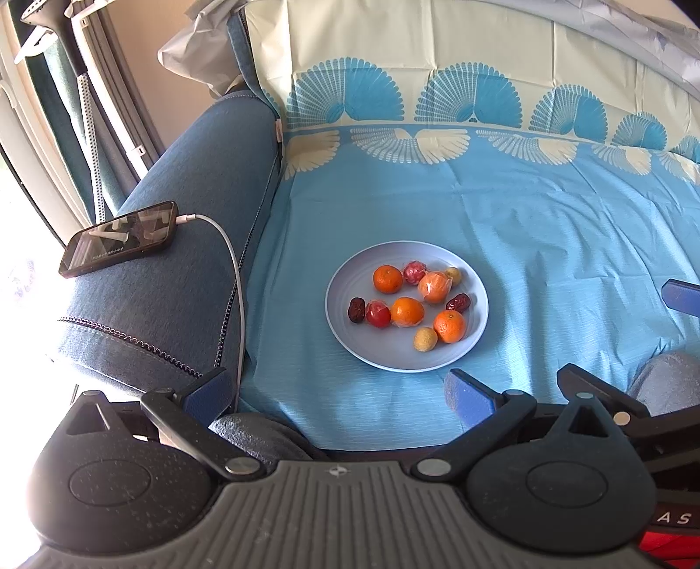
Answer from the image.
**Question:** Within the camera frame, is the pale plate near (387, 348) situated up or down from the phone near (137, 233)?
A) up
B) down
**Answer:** B

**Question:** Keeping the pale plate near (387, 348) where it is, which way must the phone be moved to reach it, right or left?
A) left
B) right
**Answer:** B

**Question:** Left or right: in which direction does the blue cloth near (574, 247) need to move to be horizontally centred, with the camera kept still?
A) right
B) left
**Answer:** B

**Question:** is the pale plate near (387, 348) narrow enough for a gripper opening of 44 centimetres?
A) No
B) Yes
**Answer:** B

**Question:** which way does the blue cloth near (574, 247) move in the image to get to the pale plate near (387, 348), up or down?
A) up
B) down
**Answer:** B

